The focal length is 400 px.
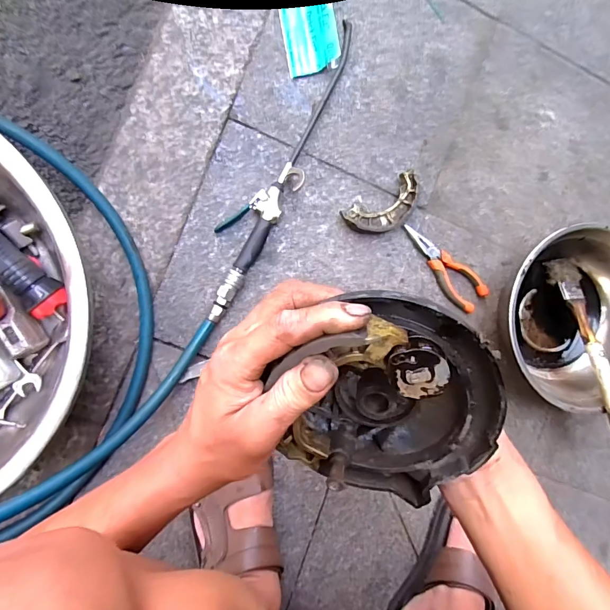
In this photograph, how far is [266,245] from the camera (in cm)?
53.0

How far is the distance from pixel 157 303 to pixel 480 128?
0.517m

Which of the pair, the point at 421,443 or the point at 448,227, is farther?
the point at 448,227

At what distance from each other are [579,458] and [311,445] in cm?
56.9

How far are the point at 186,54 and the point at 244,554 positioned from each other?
23.79 inches

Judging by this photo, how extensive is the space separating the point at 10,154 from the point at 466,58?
0.581 meters

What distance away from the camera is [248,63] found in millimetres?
519

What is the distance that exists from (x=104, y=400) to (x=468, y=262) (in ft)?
1.742

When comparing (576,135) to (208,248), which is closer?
(208,248)

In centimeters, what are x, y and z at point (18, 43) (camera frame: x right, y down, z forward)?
(-33.4, -30.5, 46.3)

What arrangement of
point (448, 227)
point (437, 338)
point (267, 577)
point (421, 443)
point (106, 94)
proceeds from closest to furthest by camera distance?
1. point (437, 338)
2. point (421, 443)
3. point (267, 577)
4. point (106, 94)
5. point (448, 227)

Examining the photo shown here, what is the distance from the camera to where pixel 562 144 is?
601mm

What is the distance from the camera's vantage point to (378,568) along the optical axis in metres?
0.539

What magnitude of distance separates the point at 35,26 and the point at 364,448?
1.936 ft

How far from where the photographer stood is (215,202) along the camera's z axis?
516 mm

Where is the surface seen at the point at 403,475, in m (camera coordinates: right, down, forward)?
(0.073, 0.126, 0.294)

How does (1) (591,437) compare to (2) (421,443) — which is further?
(1) (591,437)

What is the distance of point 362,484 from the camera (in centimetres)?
28.8

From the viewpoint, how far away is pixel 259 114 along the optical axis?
0.523 m

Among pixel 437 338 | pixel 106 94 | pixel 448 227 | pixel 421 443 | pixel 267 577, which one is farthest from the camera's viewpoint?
pixel 448 227

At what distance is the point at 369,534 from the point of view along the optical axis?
54.1 cm

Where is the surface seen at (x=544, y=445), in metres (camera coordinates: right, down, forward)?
(0.367, 0.214, 0.607)

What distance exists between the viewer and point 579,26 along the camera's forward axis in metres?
0.595
